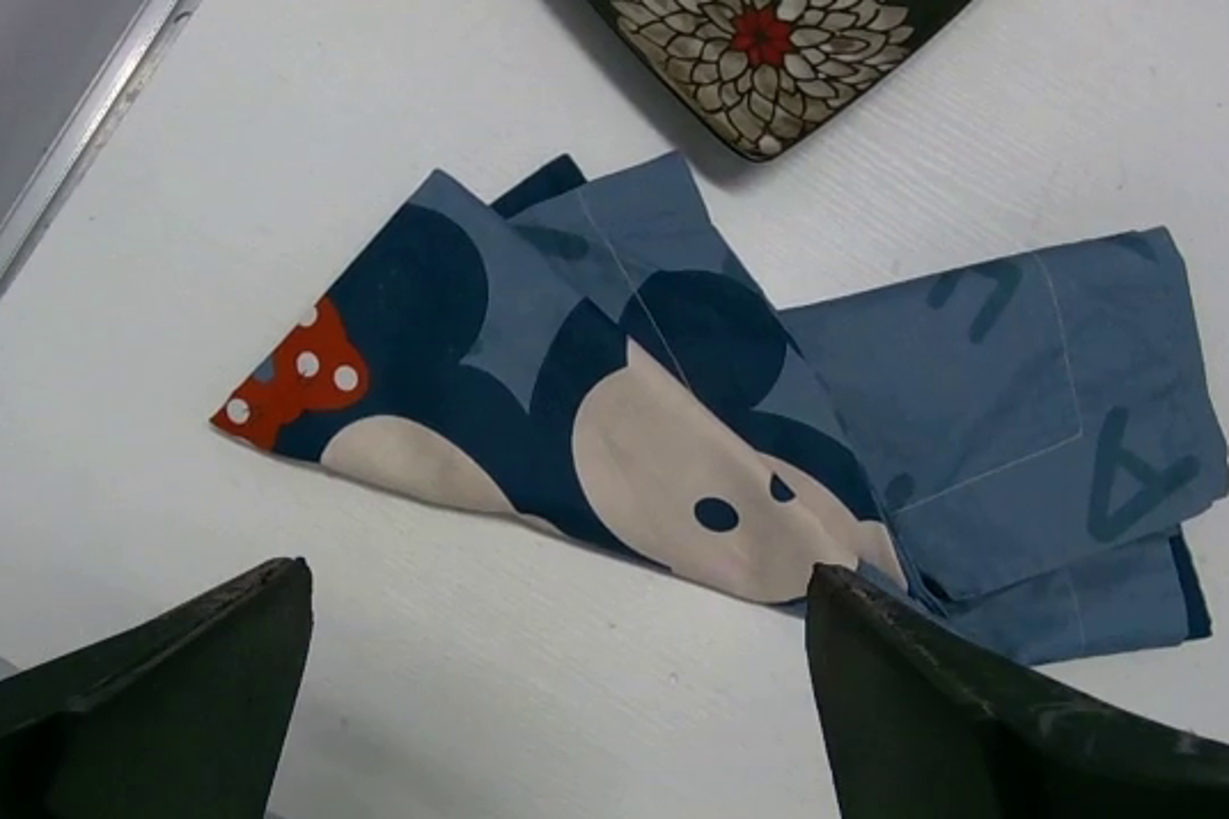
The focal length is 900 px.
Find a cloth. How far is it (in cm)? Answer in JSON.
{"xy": [787, 439], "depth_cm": 36.7}
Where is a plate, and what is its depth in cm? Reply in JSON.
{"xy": [776, 17], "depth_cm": 40.1}
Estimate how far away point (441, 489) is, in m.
0.372
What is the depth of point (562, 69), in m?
0.399
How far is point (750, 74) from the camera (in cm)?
39.5
